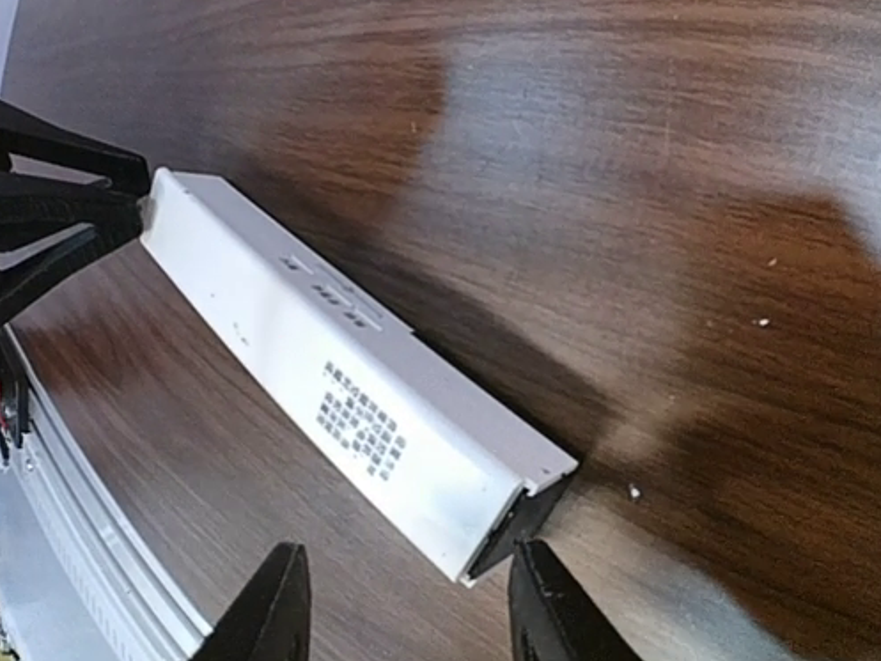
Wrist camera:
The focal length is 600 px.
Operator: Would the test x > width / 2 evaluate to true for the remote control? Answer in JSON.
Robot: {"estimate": "no"}
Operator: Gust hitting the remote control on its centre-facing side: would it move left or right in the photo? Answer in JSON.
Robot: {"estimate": "left"}
